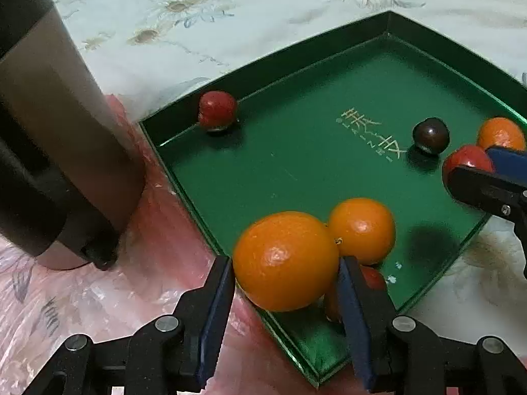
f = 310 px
Vertical direction in the photo, the green tray located at [330, 108] to the orange located at [285, 257]: down.
Moving the red fruit located at [218, 106] over to the green tray located at [330, 108] requires a horizontal shift in the frame to the right.
Looking at the image, the red fruit located at [218, 106] is positioned relative to the orange located at [285, 257] in this vertical direction: up.
In terms of distance from the viewer, the orange located at [285, 257] is, compared with the red fruit located at [218, 106], closer.
Pushing the green tray located at [330, 108] to the orange located at [285, 257] moves it, in depth from the camera, closer
